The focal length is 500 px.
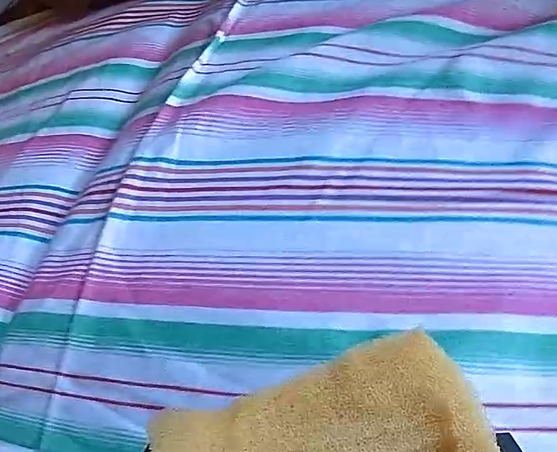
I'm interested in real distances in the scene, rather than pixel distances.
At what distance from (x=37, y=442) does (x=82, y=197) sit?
0.383ft

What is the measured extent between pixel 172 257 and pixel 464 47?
0.178m

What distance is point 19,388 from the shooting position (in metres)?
0.174

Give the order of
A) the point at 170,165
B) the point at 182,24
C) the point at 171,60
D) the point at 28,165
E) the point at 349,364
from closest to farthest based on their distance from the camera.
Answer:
the point at 349,364, the point at 170,165, the point at 28,165, the point at 171,60, the point at 182,24

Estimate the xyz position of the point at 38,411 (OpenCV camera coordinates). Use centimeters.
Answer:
(-9.3, 6.6, 16.5)

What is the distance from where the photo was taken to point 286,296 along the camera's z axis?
173mm

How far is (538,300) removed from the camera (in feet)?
0.499

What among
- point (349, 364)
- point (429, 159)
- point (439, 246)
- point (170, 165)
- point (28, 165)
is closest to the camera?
point (349, 364)

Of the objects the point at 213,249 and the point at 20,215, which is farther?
the point at 20,215

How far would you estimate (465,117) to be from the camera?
0.208m

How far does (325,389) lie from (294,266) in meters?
0.077

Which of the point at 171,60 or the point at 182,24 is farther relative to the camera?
the point at 182,24

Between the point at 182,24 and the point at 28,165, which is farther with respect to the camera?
the point at 182,24

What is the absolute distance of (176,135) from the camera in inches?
9.07

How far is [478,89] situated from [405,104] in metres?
0.037

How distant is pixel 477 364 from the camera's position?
0.143 m

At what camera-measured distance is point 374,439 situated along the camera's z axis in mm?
96

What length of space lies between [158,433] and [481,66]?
21.6 cm

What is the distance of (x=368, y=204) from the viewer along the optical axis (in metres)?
0.190

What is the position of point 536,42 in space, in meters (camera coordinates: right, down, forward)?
(0.131, -0.103, 0.227)

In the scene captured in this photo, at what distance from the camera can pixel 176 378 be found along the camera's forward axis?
16.2cm

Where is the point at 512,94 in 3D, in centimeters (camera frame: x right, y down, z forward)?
(10.7, -6.6, 21.2)

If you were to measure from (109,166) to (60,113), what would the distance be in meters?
0.087
